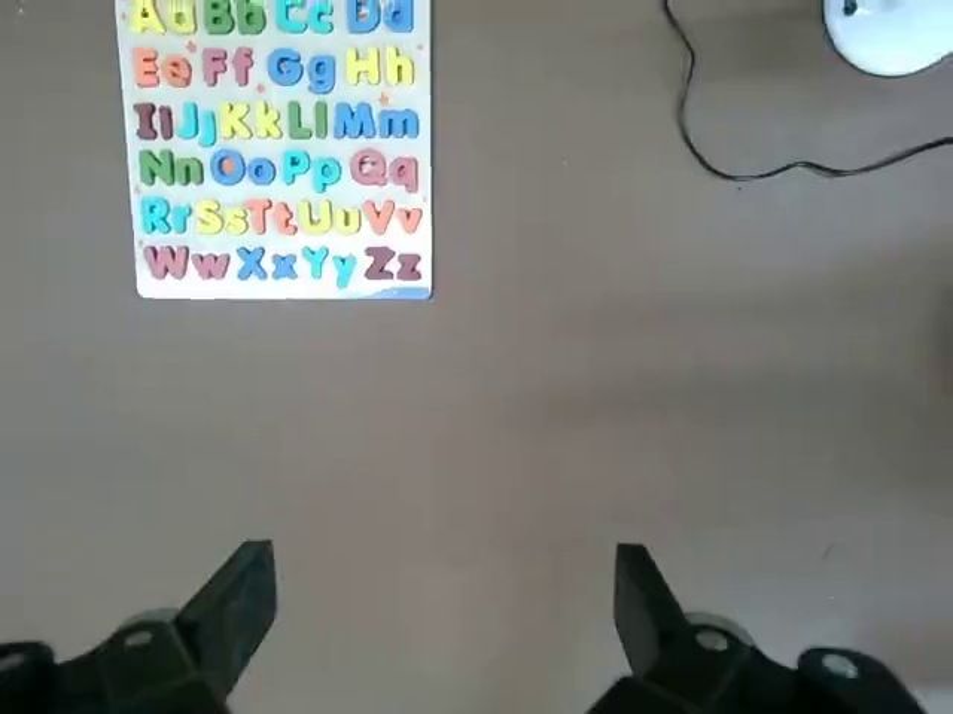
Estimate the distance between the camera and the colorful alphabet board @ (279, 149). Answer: 562 mm
